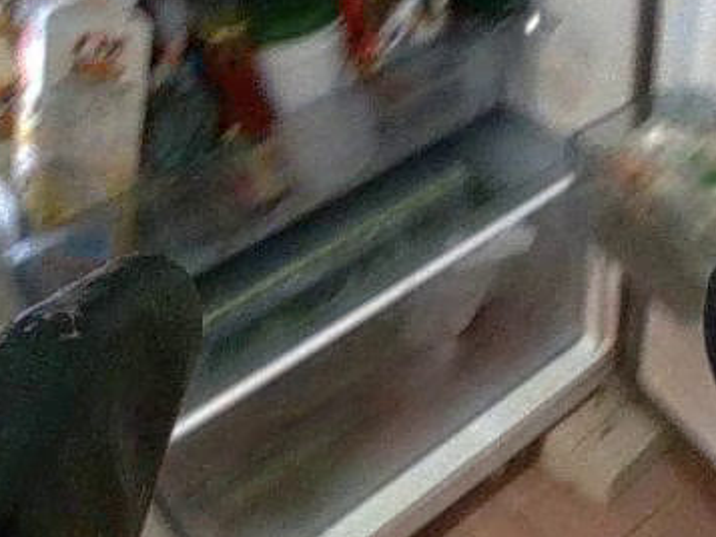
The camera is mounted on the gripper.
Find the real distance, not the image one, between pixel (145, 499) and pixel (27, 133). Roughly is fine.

About 0.52 meters.

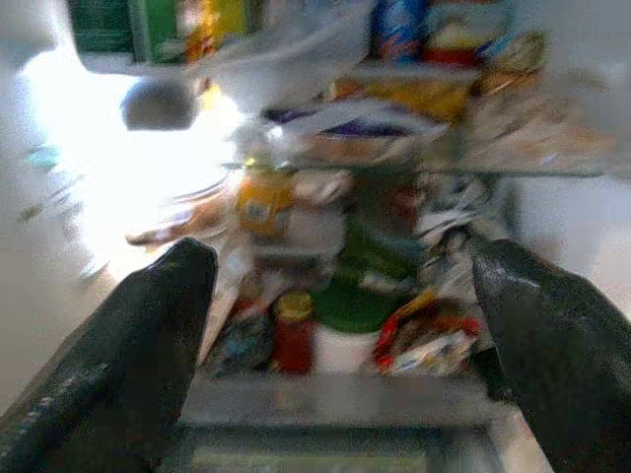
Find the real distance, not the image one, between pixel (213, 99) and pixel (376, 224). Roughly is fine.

About 0.24 meters.

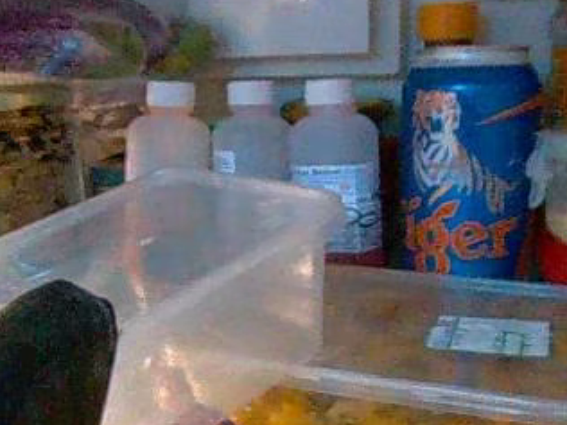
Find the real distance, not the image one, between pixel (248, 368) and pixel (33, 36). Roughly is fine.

About 0.20 meters.

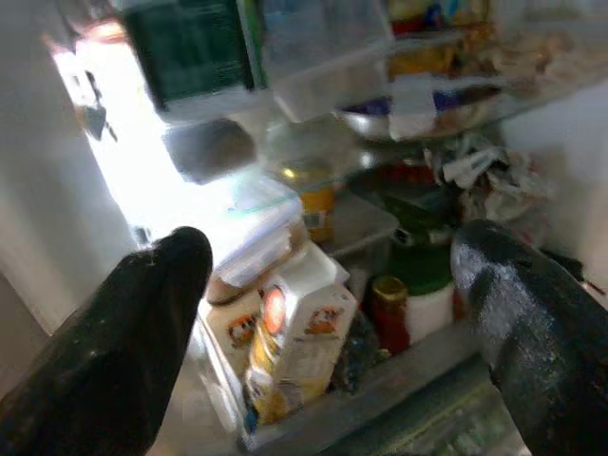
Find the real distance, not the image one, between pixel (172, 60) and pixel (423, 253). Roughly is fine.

About 0.36 meters.

